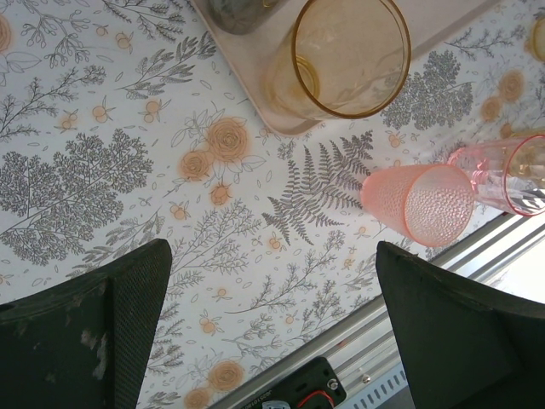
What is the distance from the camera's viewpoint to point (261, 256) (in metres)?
0.370

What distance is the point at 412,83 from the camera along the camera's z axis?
382 millimetres

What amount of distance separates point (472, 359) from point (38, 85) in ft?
1.178

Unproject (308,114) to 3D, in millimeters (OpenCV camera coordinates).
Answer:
(30, -68, 252)

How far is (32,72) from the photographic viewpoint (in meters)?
0.289

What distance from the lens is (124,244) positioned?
33.2 centimetres

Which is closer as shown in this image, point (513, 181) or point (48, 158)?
point (48, 158)

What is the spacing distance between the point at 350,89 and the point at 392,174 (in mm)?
101

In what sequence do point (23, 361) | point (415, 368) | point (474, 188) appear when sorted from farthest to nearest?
point (474, 188), point (415, 368), point (23, 361)

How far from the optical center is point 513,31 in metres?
0.405

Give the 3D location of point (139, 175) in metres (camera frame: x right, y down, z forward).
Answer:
(-0.127, -0.028, 0.325)

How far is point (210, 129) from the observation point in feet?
1.098

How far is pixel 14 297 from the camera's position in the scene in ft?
1.032

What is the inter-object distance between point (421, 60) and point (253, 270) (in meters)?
0.306

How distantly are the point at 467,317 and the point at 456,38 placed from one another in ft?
1.371

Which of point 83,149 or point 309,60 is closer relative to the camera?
point 83,149

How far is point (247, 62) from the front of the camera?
1.079ft
